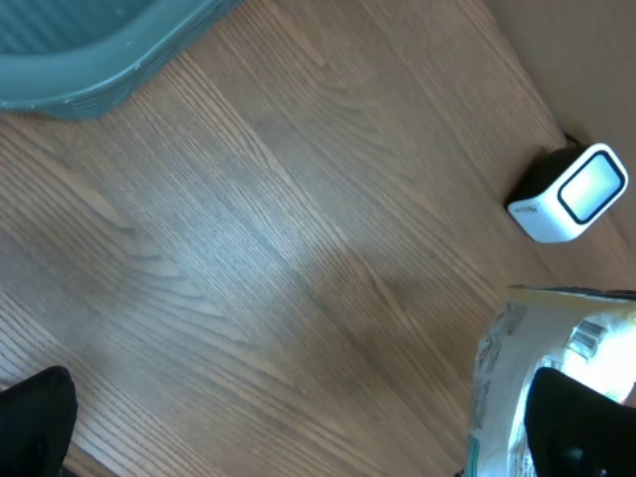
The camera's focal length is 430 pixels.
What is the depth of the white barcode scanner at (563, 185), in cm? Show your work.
Real size ~ 10.8 cm
Endpoints: (540, 160), (595, 220)
Size in the image = sqrt((595 - 540)**2 + (220 - 160)**2) = 81 px
Depth = focal length * real size / size in the image = 430 * 10.8 / 81 = 57.3 cm
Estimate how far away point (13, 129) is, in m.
0.383
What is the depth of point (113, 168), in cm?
41.5
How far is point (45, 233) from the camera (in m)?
0.395
